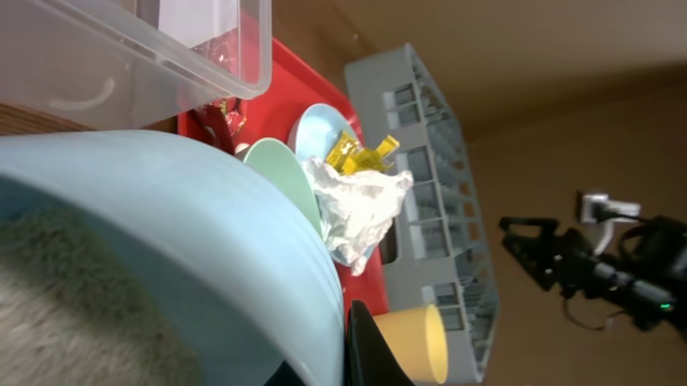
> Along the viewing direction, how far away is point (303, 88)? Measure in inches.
15.8 inches.
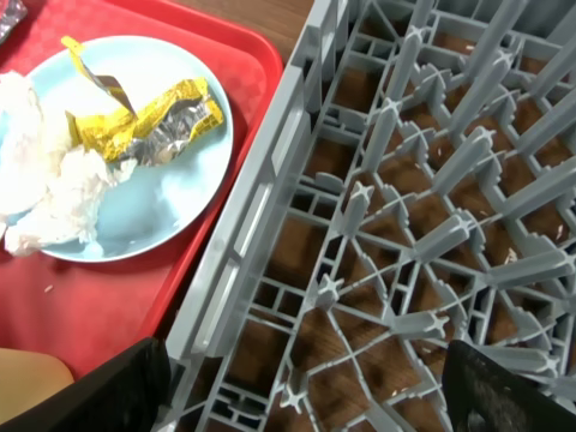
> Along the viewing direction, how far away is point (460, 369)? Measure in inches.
3.3 inches.
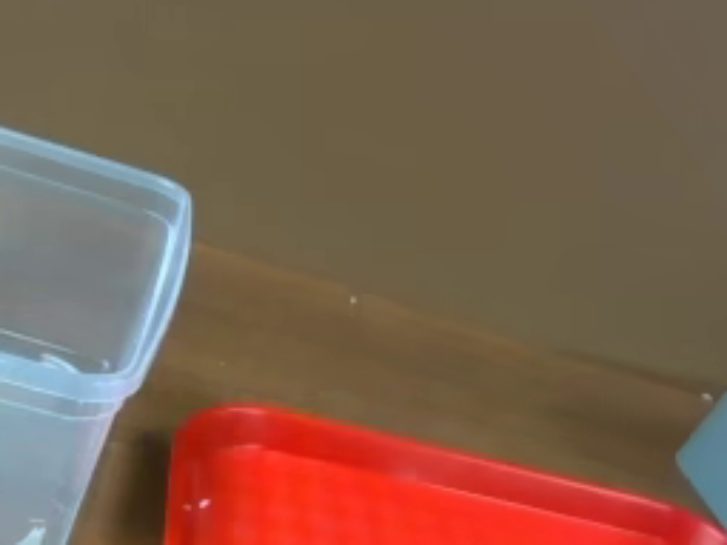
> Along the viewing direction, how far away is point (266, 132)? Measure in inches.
23.3 inches.
